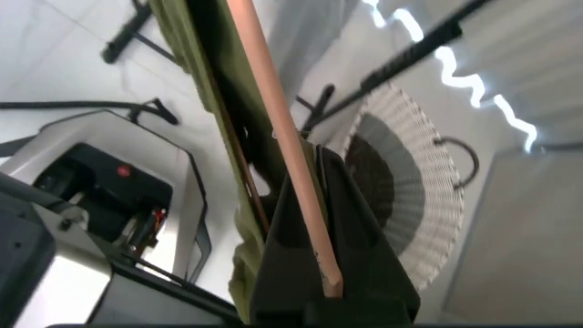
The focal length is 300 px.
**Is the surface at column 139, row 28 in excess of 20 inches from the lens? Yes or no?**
yes

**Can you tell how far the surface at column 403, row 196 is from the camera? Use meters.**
0.998 meters

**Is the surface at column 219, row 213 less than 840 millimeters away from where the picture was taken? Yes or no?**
no

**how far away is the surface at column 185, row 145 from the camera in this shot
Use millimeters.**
1049 millimeters

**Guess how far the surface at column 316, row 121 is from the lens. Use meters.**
1.086 meters

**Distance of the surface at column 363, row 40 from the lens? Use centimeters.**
127.6 centimeters

